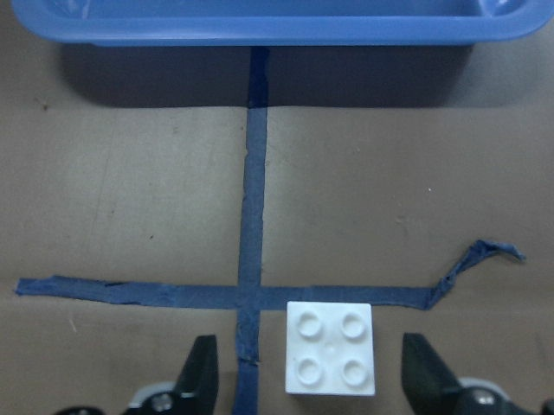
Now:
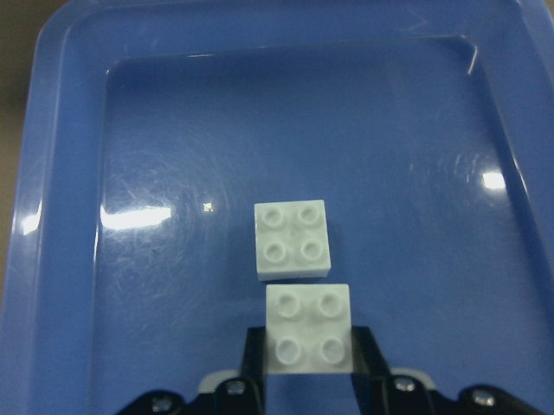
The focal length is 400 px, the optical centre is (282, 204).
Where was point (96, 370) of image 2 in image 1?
out of view
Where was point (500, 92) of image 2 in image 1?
out of view
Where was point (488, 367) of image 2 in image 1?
out of view
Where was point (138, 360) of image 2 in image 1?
out of view
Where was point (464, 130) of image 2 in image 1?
out of view
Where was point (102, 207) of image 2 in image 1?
out of view
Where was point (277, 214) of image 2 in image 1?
out of view
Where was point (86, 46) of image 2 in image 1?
out of view
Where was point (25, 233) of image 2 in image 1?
out of view
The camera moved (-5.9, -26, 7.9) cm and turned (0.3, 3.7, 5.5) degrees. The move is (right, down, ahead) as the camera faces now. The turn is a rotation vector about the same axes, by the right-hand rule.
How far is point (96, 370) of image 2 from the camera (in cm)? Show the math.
Match in image 1: out of view, so can't triangulate
Depth ≈ 17.7 cm
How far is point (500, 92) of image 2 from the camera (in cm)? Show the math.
Match in image 1: out of view, so can't triangulate
Depth ≈ 22.4 cm
